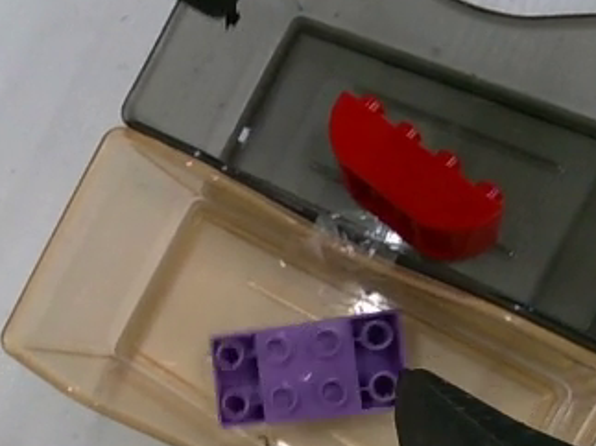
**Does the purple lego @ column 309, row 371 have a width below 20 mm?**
no

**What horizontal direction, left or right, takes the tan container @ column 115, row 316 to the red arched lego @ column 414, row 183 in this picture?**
right

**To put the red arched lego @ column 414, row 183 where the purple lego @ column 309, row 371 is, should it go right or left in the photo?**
left

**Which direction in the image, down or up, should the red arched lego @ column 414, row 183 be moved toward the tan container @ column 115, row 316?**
down

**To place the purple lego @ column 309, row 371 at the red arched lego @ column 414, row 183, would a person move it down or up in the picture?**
up

